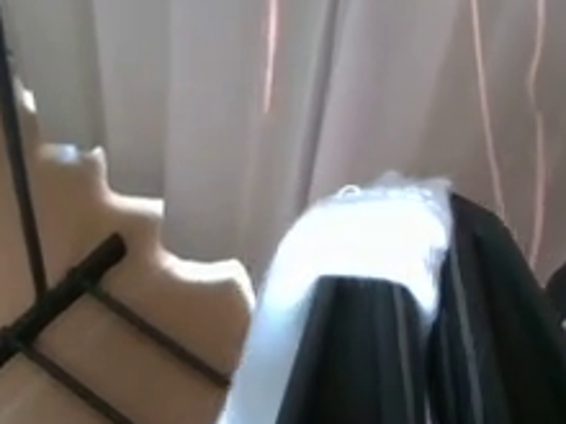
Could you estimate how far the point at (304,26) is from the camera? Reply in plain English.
The distance between the lens and the point at (304,26) is 1.05 meters.
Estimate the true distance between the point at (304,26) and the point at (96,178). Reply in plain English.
The real-world distance between the point at (304,26) and the point at (96,178) is approximately 0.84 meters.
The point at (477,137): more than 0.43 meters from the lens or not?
yes
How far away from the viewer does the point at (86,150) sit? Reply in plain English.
The depth at the point at (86,150) is 1.78 meters.
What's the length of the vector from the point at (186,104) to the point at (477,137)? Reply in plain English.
Going straight from the point at (186,104) to the point at (477,137) covers 0.48 meters.
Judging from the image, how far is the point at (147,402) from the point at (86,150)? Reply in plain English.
The direct distance between the point at (147,402) and the point at (86,150) works out to 0.58 meters.
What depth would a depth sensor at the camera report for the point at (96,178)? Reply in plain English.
The picture puts the point at (96,178) at a depth of 1.76 meters.
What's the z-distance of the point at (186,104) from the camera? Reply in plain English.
The picture puts the point at (186,104) at a depth of 1.29 meters.
